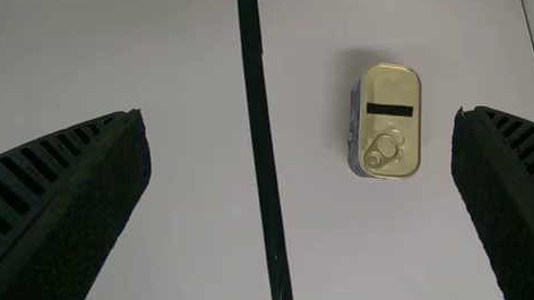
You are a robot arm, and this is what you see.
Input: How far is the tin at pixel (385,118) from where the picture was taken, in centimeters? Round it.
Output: 39 centimeters
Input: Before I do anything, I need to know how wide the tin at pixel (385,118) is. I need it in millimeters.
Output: 62 millimeters
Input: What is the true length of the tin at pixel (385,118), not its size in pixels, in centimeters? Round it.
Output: 10 centimeters
